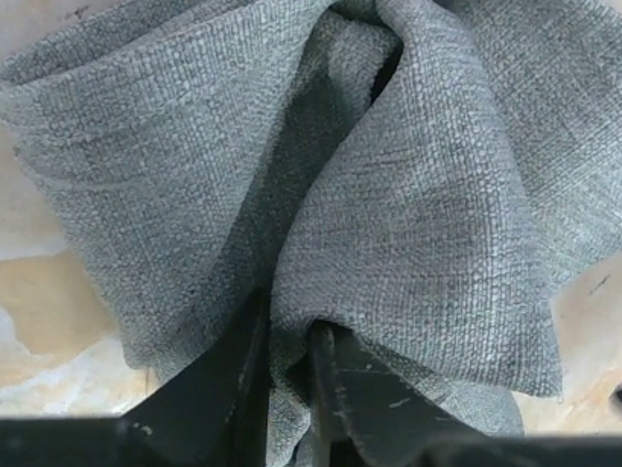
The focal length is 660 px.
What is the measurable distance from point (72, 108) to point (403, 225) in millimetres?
59

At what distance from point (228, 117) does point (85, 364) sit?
0.071m

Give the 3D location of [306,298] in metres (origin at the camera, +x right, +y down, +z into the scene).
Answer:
(-0.001, 0.013, 0.126)

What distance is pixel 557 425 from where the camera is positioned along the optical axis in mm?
272

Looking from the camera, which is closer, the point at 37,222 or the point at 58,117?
the point at 58,117

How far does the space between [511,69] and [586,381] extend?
0.180 m

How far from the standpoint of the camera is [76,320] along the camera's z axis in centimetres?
13.9

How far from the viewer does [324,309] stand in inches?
4.87

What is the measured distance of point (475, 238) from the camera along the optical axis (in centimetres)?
11.3

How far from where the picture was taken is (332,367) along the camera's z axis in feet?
0.329

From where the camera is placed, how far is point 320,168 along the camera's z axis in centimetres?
13.8

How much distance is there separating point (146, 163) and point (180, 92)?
13 mm

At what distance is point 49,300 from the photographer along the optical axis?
134 mm

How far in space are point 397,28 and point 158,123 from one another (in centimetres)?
4.9

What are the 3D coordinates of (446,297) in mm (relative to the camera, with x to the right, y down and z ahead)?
(23, 11, 114)

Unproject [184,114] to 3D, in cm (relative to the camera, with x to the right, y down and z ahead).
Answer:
(-2.0, -1.9, 10.4)

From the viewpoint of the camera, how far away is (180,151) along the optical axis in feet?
0.352

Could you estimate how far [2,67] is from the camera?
10.9 centimetres

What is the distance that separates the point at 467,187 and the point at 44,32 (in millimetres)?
78

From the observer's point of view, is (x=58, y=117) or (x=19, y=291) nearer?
(x=58, y=117)
